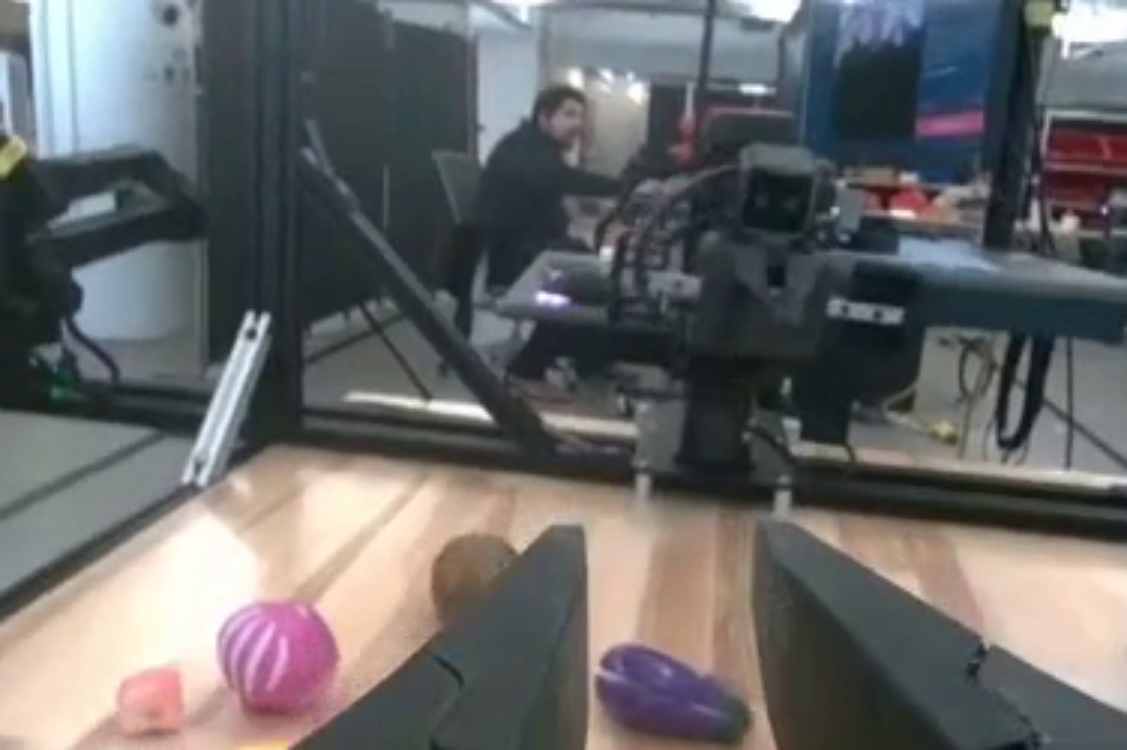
- As the image shows it, is the magenta white-striped ball left or right of the purple eggplant?
- Left
- Is the magenta white-striped ball narrow enough to fit between gripper fingers opened all the way to 0.023 m?
- No
